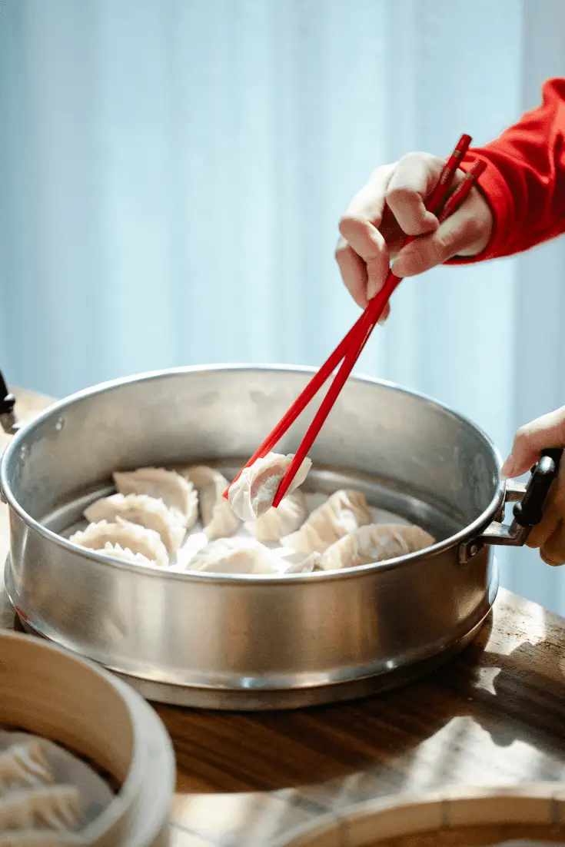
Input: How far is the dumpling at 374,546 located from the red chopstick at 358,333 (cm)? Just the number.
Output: 11.3
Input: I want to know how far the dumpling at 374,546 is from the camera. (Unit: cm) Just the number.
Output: 78.2
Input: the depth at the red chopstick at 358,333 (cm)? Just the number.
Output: 76.7
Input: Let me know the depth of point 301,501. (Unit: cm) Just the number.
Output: 87.7
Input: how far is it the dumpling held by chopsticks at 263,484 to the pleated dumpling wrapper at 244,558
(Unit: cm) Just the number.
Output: 4.4
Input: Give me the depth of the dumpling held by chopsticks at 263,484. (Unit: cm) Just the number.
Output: 79.4
